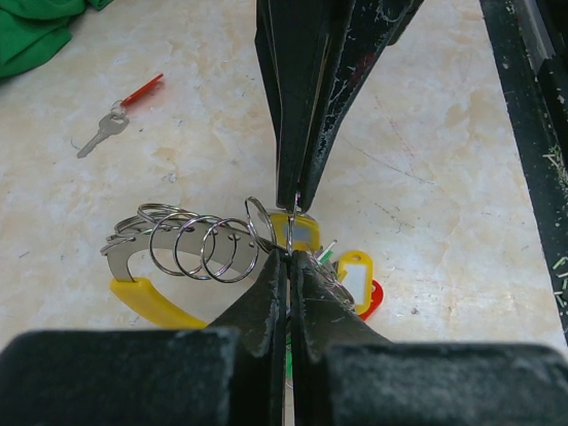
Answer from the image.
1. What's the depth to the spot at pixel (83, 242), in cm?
29 centimeters
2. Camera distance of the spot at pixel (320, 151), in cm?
14 centimeters
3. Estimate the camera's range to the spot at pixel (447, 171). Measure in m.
0.30 meters
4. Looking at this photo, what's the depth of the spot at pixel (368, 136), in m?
0.32 meters
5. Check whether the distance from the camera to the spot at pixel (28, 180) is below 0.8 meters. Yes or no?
yes
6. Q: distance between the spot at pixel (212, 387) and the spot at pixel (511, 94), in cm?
40 centimeters
